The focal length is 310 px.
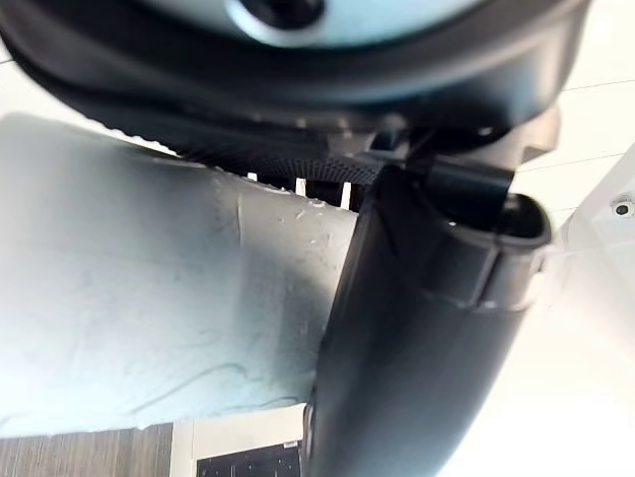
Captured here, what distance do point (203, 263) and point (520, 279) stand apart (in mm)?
70

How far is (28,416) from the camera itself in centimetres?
6.2

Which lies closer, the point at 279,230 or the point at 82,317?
the point at 82,317

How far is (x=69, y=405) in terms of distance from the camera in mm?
65

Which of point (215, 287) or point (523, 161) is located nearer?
point (523, 161)

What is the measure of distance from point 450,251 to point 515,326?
0.85 inches

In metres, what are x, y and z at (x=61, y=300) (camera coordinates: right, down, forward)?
(-0.053, 0.013, 0.065)

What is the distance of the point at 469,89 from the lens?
1.79 inches

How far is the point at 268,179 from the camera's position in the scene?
3.93 inches

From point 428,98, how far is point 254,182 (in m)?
0.055

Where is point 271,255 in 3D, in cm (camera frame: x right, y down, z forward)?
(-1.3, 0.5, 8.7)

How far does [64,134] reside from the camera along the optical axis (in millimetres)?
71

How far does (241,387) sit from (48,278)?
4.8 centimetres

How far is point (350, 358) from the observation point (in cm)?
6.6

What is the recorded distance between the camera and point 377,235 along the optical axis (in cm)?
6.0

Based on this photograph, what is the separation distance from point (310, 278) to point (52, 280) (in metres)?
0.059

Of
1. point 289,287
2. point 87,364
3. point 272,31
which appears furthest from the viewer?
point 289,287

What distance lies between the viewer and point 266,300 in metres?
0.085

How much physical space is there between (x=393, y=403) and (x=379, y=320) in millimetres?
18

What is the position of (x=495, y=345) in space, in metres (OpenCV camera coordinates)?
(0.033, 0.020, 0.055)

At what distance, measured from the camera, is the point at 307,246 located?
92 millimetres

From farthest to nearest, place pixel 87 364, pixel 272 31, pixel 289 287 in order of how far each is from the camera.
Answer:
pixel 289 287 > pixel 87 364 > pixel 272 31
